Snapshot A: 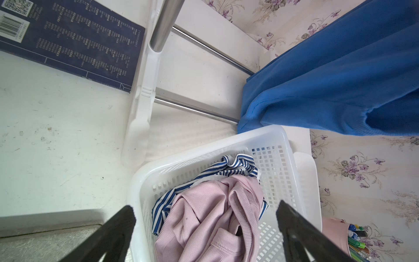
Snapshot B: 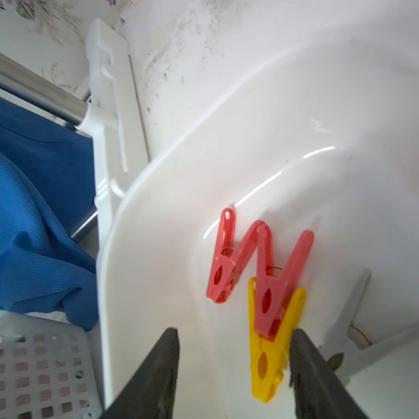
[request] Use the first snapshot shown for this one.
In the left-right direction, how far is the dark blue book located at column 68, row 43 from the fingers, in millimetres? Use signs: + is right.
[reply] -220
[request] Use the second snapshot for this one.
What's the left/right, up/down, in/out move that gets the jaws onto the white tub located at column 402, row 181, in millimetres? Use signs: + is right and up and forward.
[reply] (77, 50, 39)
